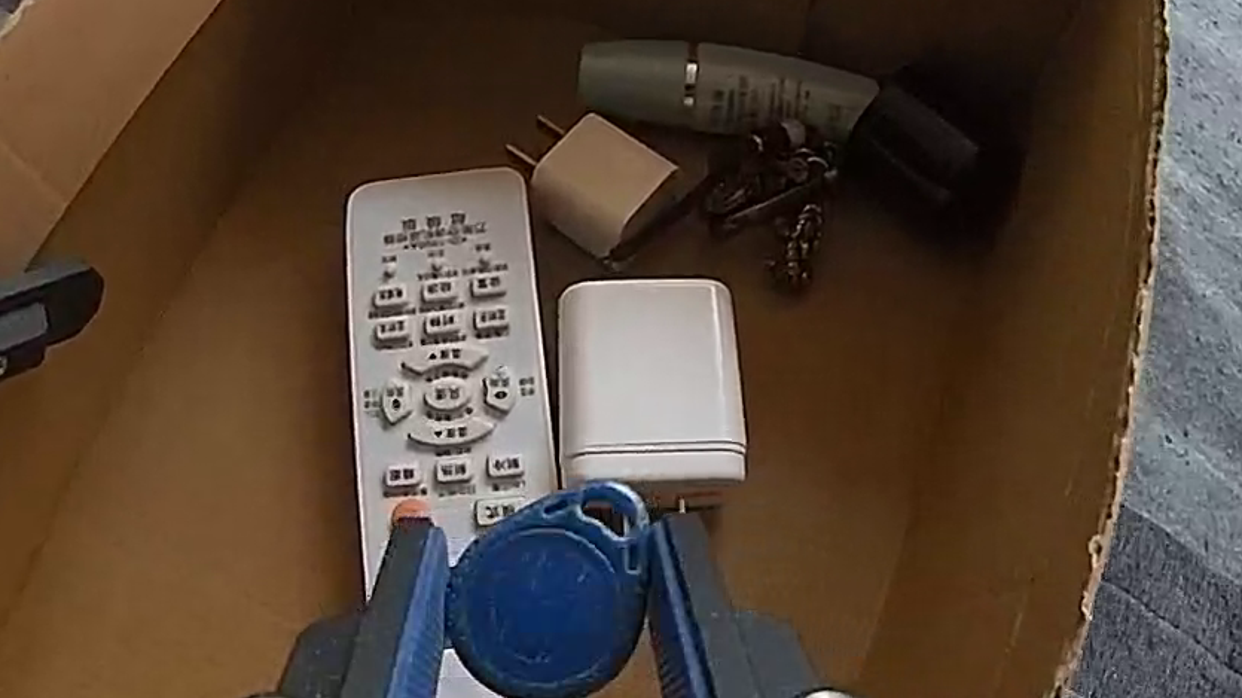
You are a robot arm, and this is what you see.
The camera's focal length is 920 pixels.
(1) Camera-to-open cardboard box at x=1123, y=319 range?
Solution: approximately 12.4 cm
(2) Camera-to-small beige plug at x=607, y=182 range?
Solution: approximately 23.0 cm
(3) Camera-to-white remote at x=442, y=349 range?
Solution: approximately 21.5 cm
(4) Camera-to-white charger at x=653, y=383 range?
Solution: approximately 20.5 cm
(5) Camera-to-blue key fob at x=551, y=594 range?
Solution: approximately 11.7 cm
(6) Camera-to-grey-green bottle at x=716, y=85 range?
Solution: approximately 24.5 cm
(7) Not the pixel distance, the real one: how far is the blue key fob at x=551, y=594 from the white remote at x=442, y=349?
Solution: approximately 10.5 cm
